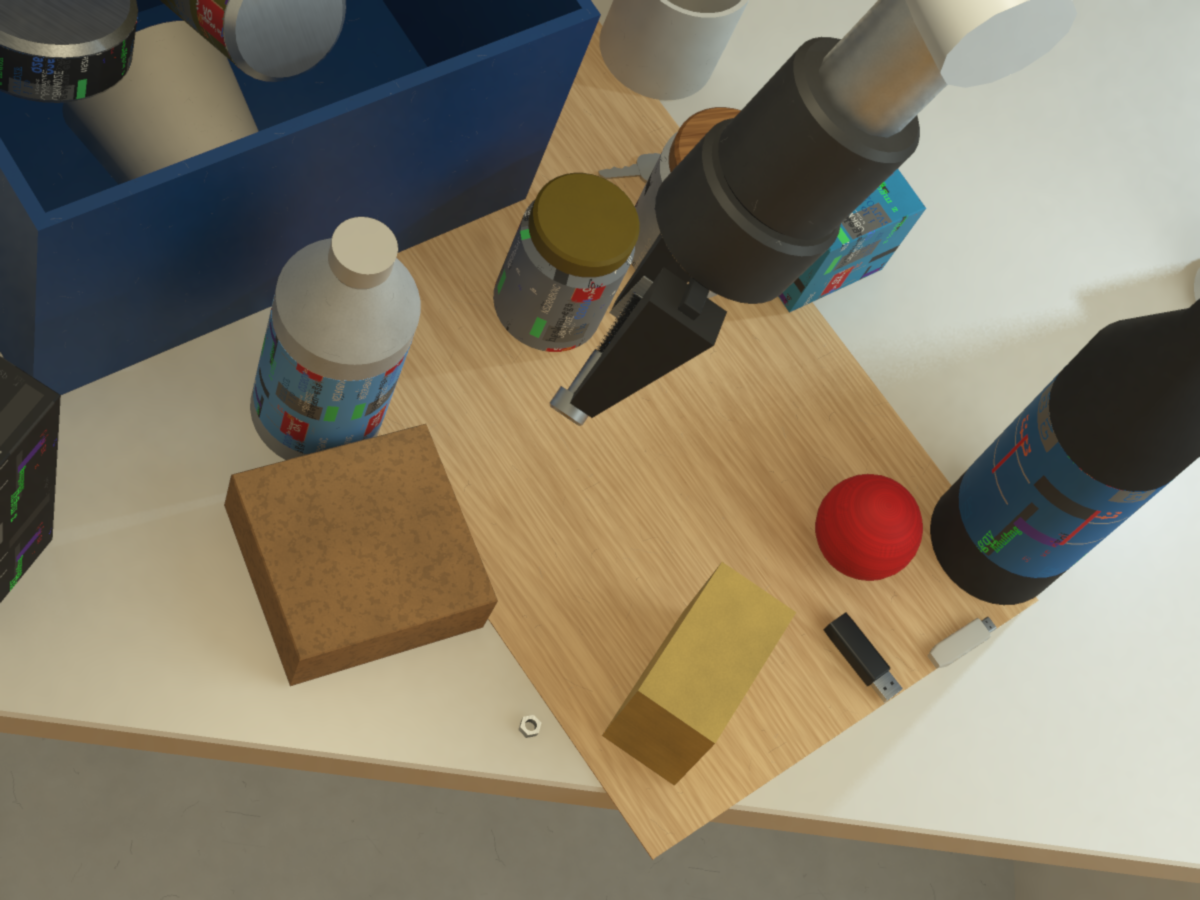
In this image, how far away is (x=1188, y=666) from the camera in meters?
1.155

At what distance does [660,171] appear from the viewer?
1111 millimetres

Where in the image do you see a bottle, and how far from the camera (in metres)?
(334, 341), 0.967 metres

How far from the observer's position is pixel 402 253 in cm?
114.2

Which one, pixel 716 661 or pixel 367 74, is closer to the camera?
pixel 716 661

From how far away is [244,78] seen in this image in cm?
116.2

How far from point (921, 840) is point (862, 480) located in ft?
0.620

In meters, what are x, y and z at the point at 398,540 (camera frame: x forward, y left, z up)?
(1.025, 0.099, -0.044)

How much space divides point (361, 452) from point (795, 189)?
0.308 metres

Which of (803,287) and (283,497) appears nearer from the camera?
(283,497)

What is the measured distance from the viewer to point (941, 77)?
2.596ft

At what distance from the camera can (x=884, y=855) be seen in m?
1.726

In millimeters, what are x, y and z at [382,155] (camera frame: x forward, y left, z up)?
(1027, 107, 145)

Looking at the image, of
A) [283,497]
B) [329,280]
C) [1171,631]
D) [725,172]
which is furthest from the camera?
[1171,631]

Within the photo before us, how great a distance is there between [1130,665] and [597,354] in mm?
381

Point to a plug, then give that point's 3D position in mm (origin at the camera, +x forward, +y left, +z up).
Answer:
(961, 642), at (1116, -193, -103)

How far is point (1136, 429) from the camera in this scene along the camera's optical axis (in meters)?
0.971

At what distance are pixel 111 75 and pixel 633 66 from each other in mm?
329

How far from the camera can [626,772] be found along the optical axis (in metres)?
1.044
